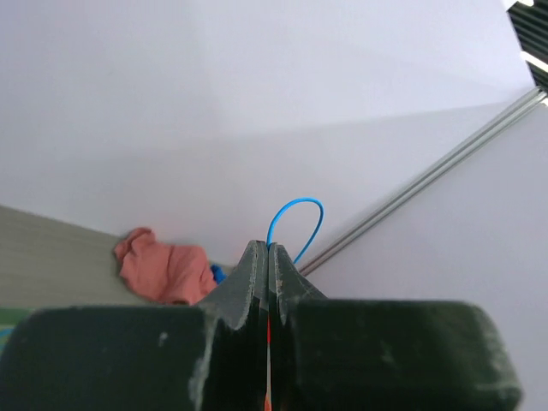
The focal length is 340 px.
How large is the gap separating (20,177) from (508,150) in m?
1.117

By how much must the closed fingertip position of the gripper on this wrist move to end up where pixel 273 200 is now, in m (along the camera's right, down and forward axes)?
(0.000, -0.036, 0.741)

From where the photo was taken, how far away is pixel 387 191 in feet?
3.242

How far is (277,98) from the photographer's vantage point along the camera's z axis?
2.190ft

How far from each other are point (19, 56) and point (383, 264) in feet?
3.107

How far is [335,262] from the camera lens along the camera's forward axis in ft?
3.659

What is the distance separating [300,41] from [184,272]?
0.547 metres

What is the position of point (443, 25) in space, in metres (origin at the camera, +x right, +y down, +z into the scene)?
(0.323, -0.350, 0.638)

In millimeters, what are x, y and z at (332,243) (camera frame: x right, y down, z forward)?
(192, 120, 1115)

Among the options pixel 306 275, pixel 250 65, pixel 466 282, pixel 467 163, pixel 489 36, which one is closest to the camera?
pixel 250 65

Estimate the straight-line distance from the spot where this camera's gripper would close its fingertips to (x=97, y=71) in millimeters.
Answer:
543

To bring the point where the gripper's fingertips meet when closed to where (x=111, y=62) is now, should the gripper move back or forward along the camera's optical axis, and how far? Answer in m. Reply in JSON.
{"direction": "forward", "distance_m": 0.390}

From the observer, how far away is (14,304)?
1.931 feet

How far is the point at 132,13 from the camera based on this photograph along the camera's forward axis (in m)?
0.496

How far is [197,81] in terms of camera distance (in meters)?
0.599

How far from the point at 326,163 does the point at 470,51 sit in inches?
15.13

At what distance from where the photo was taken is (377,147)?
33.14 inches

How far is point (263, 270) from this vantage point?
10.4cm

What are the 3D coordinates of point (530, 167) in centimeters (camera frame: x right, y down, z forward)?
(62.2, -9.7, 80.8)

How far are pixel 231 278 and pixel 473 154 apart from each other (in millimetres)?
1001

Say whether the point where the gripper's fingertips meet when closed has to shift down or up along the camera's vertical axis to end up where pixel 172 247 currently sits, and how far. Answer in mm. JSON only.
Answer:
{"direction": "down", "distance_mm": 87}

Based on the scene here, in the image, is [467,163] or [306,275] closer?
[467,163]

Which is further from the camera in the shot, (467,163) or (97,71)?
(467,163)

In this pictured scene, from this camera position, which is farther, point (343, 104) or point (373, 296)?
point (373, 296)

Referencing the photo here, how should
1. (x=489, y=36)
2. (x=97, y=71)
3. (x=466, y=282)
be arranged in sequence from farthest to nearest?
1. (x=466, y=282)
2. (x=489, y=36)
3. (x=97, y=71)

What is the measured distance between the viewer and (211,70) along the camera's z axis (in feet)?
1.938

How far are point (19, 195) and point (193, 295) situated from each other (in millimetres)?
413
